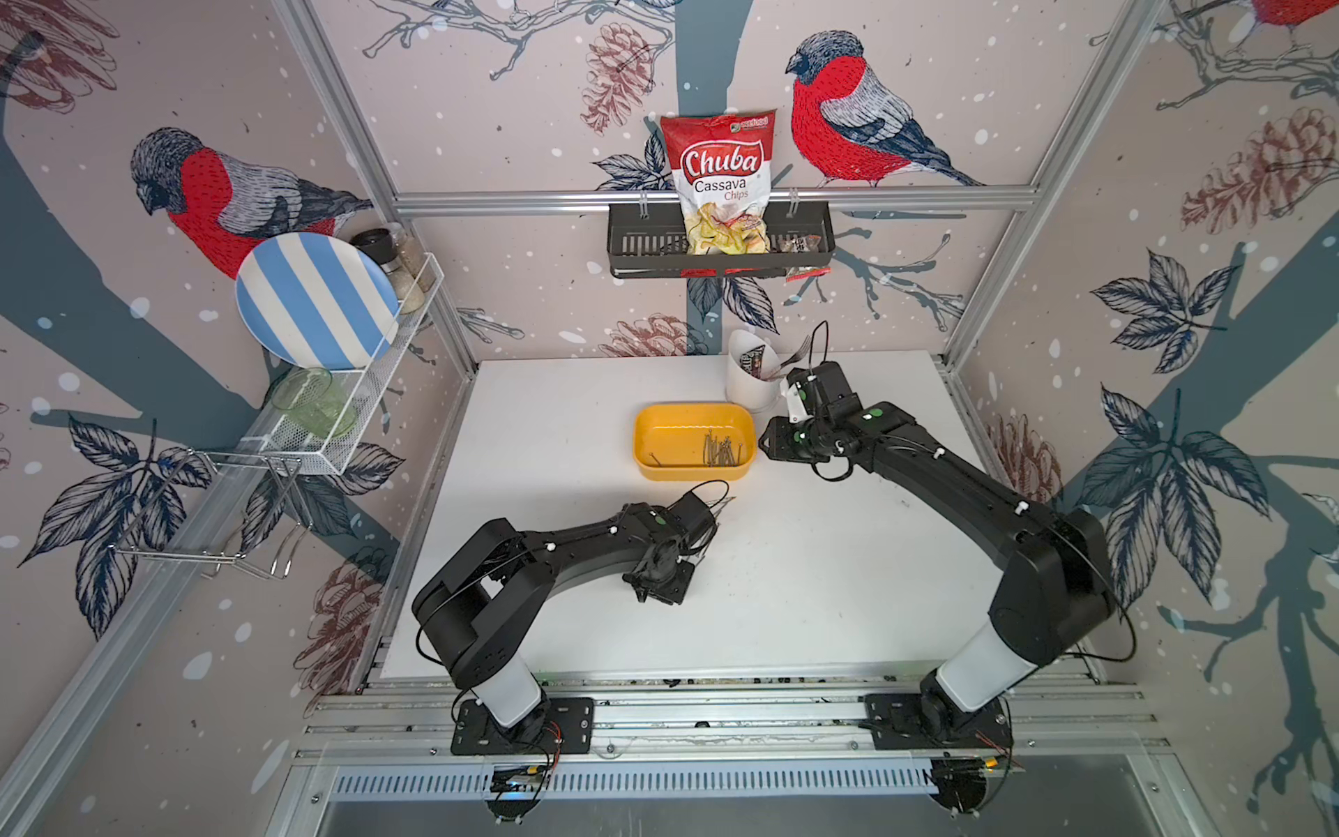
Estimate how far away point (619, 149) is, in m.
0.913
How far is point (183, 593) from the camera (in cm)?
53.5
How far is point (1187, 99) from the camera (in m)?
0.681
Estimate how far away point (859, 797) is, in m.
0.704
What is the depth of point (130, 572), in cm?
53.1
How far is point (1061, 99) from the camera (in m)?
0.841
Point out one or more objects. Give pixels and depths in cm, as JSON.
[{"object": "clear wire dish rack", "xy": [222, 511], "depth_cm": 58.2}, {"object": "dark lid spice jar", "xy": [379, 244], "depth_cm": 80.9}, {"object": "yellow plastic storage box", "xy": [674, 443], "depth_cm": 107.9}, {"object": "red Chuba chips bag", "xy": [721, 161], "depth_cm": 81.3}, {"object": "green glass bowl", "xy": [311, 401], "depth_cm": 68.4}, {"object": "blue white striped plate", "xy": [314, 300], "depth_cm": 73.3}]
